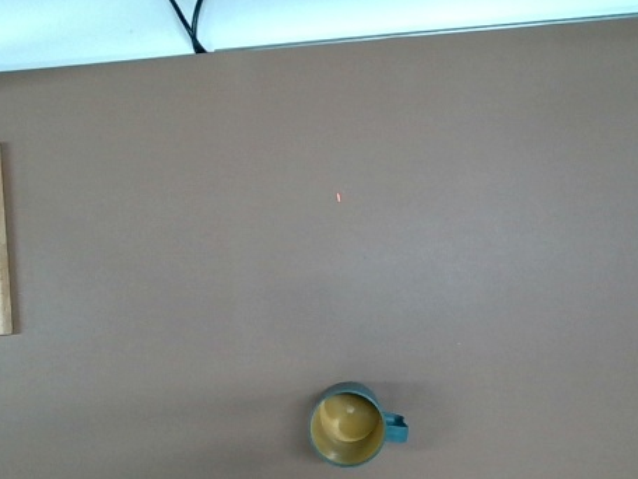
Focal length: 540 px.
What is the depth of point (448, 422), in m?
0.660
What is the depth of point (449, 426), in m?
0.660
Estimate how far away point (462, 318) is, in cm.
66.0
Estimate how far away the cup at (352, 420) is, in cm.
60.5
